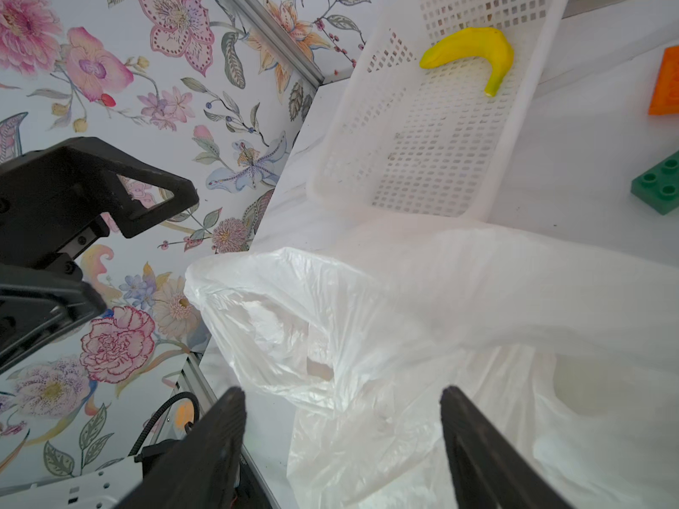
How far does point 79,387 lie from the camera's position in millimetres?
585

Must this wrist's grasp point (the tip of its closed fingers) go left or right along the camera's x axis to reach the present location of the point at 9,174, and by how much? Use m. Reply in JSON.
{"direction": "left", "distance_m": 0.175}

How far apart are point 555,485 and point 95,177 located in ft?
1.21

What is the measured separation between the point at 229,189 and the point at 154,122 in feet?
0.64

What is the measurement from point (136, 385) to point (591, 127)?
2.964ft

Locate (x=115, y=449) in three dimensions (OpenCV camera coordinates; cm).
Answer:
(-50.1, 40.7, 65.5)

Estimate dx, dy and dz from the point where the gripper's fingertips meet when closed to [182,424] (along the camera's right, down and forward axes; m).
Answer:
(-0.323, 0.281, 0.505)

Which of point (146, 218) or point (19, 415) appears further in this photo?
point (19, 415)

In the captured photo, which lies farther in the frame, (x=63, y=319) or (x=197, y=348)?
(x=197, y=348)

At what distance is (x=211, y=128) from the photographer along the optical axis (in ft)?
2.07

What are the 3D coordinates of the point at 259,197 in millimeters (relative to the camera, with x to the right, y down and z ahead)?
(-212, -141, 745)

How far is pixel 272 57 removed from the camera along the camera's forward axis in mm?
679

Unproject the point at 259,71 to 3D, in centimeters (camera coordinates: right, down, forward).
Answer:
(-19.2, -41.4, 66.6)

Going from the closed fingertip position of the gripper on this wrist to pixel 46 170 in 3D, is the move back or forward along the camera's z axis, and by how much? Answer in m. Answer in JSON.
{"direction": "forward", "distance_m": 0.071}

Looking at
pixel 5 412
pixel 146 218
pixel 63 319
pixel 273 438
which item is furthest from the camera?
pixel 5 412

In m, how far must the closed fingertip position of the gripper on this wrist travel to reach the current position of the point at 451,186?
0.35

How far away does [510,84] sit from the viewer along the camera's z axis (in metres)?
0.36

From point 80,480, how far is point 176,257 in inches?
15.37

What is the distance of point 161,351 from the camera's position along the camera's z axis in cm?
67.3

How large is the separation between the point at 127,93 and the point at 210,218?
10.68 inches

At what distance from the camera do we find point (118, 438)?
0.66m

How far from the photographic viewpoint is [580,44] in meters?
0.33

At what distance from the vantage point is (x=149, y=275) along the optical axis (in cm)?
62.0

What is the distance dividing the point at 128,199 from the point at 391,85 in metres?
0.42

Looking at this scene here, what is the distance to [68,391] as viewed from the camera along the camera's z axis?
57.4 centimetres

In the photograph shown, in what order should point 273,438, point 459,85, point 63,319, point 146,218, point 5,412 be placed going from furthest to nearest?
point 5,412
point 273,438
point 459,85
point 146,218
point 63,319

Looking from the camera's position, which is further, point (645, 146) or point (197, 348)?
point (197, 348)
